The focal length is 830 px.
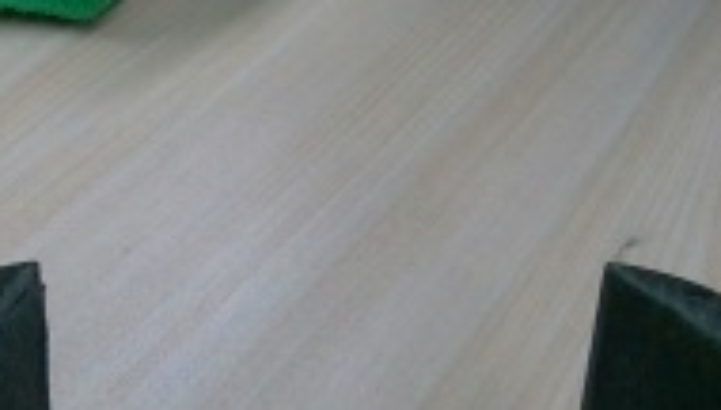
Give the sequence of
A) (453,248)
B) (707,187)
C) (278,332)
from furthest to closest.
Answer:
1. (707,187)
2. (453,248)
3. (278,332)

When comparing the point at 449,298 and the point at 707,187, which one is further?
the point at 707,187

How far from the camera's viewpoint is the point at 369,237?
17.6cm

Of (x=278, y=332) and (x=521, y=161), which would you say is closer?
(x=278, y=332)

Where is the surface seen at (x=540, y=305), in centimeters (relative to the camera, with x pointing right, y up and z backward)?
(3.6, -2.1, -17.2)

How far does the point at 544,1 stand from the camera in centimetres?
23.9

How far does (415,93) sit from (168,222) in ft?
0.236

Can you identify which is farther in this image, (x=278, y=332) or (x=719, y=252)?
(x=719, y=252)

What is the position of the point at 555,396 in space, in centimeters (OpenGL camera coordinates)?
(3.6, -3.6, -15.9)

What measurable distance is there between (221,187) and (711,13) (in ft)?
0.500

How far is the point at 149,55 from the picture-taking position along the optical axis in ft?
0.660

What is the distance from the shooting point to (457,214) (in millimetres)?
184

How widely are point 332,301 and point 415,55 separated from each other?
8.0cm

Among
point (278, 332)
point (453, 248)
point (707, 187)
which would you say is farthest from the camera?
point (707, 187)

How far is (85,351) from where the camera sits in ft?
0.482

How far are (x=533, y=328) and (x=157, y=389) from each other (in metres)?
0.075

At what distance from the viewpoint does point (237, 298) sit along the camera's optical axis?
161mm

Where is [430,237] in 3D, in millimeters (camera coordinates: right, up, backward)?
(14, -7, -179)

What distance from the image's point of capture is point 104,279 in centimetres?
15.8

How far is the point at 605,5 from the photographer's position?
24.2cm

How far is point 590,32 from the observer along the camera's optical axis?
23.4 centimetres

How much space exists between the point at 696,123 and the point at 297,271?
11.1 centimetres
